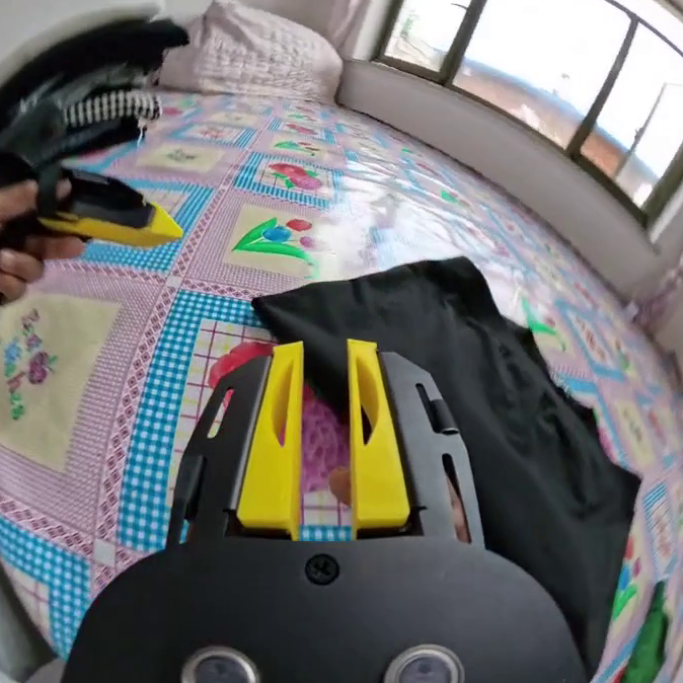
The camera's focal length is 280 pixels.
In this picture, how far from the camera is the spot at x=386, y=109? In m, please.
1.78 m
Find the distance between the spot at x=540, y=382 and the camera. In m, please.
0.45 m
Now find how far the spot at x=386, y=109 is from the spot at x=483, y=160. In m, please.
0.84 m
